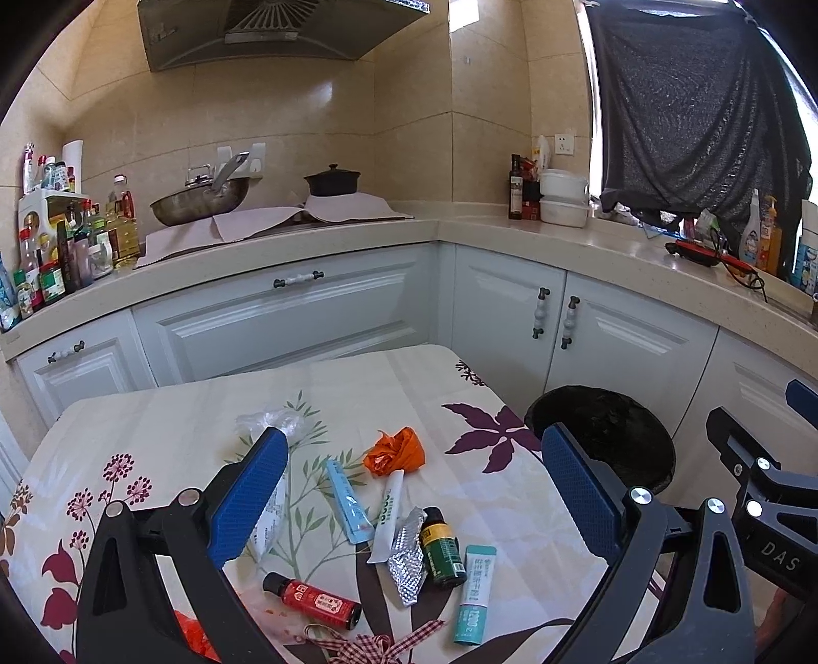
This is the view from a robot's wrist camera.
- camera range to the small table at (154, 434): 0.295 m
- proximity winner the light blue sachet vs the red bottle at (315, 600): the red bottle
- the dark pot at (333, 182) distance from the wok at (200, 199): 0.411 m
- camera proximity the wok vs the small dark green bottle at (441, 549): the small dark green bottle
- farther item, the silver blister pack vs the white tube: the white tube
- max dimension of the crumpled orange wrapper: 0.058 m
